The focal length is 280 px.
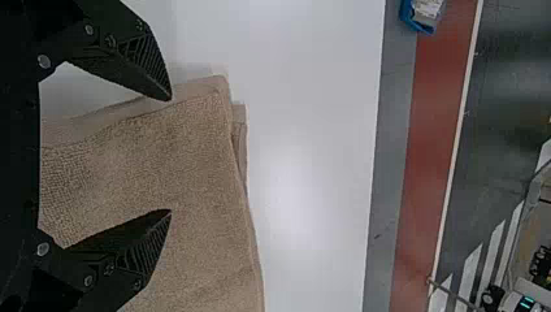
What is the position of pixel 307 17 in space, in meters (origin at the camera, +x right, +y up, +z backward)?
(0.033, 0.141, -0.287)

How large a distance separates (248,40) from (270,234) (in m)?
0.21

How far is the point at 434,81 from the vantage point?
2091 mm

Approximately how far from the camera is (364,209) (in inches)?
17.00

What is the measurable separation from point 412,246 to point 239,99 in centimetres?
280.5

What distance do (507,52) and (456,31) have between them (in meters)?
1.25

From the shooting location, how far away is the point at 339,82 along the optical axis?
0.34 m

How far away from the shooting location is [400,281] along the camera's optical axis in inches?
103.02

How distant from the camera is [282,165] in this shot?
0.32 metres

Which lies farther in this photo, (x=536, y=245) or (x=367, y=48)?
(x=536, y=245)

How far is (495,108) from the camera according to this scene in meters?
3.05

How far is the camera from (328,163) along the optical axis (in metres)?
0.36

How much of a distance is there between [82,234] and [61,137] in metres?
0.07

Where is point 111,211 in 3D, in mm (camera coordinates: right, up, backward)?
(-119, -41, -202)

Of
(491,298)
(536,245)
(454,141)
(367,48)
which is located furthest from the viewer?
(536,245)

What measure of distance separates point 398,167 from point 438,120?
0.61m

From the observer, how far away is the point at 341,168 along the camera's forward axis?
0.38 metres

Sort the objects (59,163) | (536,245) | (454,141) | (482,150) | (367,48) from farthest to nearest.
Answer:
(536,245)
(482,150)
(454,141)
(367,48)
(59,163)

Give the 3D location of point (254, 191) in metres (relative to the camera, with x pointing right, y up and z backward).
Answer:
(-0.023, -0.040, -0.303)

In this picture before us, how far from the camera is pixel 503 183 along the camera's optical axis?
4.02 metres

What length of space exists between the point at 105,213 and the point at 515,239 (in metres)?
7.25

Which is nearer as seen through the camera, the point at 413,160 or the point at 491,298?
the point at 413,160
